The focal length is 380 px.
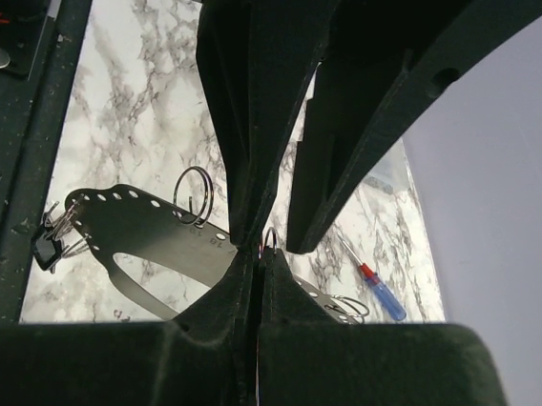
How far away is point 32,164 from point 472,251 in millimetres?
743

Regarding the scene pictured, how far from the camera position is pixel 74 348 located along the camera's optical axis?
0.032m

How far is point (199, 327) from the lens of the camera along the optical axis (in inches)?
2.87

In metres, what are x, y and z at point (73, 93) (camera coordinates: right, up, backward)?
(-0.238, 0.132, -0.456)

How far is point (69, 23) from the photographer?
495 mm

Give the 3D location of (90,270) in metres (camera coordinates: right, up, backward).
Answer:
(-0.187, -0.070, -0.388)

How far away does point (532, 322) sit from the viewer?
0.614m

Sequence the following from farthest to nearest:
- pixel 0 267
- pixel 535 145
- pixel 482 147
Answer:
pixel 482 147, pixel 535 145, pixel 0 267

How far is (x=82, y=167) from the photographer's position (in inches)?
16.80

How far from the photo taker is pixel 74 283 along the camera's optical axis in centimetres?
37.5

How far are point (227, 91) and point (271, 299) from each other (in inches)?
3.13

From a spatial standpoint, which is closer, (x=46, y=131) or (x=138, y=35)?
(x=46, y=131)

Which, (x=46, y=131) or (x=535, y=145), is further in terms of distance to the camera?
(x=535, y=145)

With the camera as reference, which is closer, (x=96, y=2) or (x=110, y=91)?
(x=110, y=91)

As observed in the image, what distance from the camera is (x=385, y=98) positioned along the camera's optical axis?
103mm

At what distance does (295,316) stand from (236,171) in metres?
0.067

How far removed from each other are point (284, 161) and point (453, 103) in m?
0.467

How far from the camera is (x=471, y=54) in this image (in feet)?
0.309

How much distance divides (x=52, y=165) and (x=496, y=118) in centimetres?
78.2

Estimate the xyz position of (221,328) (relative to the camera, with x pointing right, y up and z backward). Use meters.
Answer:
(-0.009, -0.024, -0.071)

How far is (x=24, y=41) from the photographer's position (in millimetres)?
441

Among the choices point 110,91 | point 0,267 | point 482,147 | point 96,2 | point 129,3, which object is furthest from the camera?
point 482,147

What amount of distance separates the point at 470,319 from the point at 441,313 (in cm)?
5.3
